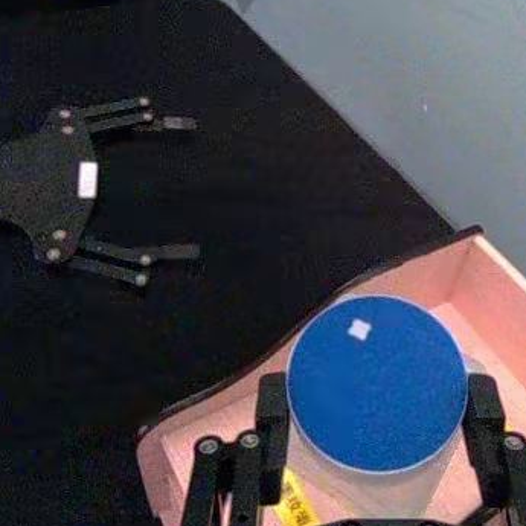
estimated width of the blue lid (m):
0.046
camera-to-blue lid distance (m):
0.154
